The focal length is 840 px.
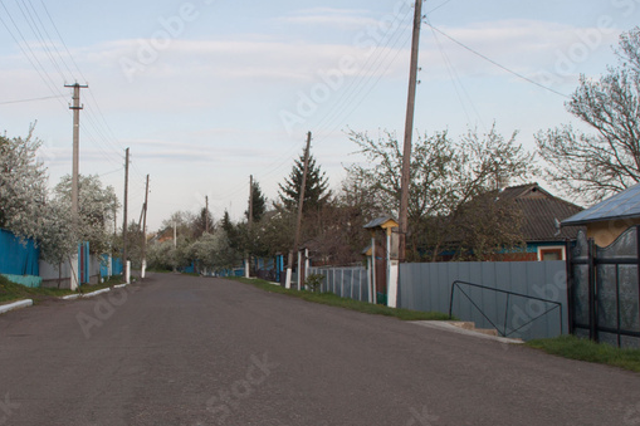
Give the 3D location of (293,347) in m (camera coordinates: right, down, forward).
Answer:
(-0.38, 1.92, 11.86)

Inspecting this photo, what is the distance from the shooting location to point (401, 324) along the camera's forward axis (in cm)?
1837

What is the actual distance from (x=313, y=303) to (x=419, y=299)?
4497mm

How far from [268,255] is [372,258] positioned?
130 ft

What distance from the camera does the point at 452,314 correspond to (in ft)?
73.0

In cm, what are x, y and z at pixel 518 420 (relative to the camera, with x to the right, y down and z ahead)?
(160, 168, 679)

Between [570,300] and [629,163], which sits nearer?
[570,300]

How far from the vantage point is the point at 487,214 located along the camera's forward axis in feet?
94.8

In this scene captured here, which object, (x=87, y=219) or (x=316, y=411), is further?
(x=87, y=219)

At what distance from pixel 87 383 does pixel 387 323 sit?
35.9 ft

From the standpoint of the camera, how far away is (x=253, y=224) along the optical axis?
240ft

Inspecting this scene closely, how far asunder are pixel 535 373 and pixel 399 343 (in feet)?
11.3

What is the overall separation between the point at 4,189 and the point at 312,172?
4795 cm

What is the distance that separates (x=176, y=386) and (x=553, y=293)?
1192 cm

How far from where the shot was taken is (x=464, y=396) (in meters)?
7.84

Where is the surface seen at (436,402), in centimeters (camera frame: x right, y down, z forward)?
(104, 169, 745)

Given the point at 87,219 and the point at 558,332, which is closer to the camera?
the point at 558,332

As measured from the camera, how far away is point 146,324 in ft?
52.2

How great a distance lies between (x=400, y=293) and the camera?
86.8ft

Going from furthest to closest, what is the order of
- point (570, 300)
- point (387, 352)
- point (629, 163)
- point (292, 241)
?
point (292, 241)
point (629, 163)
point (570, 300)
point (387, 352)

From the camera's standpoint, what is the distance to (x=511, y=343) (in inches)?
569

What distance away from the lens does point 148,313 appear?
19654mm

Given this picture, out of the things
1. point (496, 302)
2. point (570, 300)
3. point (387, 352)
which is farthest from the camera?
point (496, 302)
